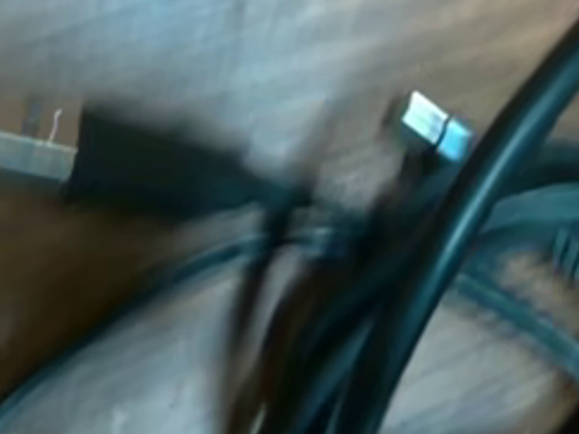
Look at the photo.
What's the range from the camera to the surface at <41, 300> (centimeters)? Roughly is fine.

12cm

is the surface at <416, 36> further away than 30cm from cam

no

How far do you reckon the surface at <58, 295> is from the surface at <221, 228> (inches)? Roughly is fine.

1in

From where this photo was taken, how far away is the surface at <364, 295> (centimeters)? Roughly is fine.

12cm

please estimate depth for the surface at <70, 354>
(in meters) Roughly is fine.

0.12m

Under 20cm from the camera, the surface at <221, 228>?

yes

